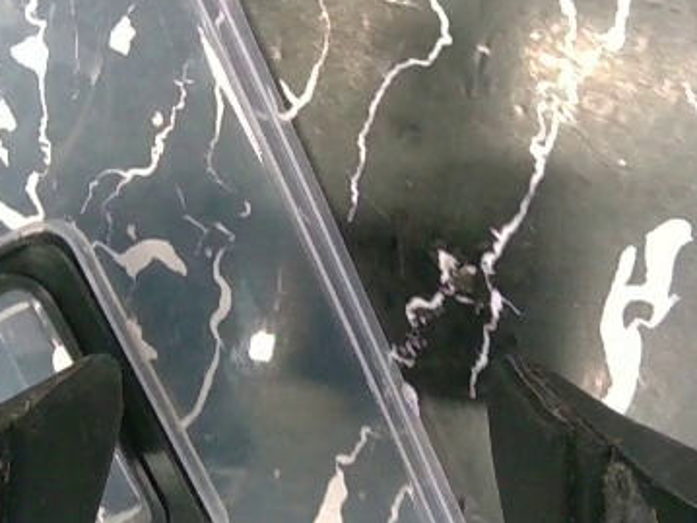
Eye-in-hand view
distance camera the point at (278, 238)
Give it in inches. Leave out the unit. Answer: 6.6
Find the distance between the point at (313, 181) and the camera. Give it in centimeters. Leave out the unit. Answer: 16.5
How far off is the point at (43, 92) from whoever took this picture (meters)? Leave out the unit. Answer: 0.167
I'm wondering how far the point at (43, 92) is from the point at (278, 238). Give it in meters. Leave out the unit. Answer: 0.060
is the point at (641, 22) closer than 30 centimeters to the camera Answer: yep
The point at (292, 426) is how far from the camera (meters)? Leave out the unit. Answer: 0.180
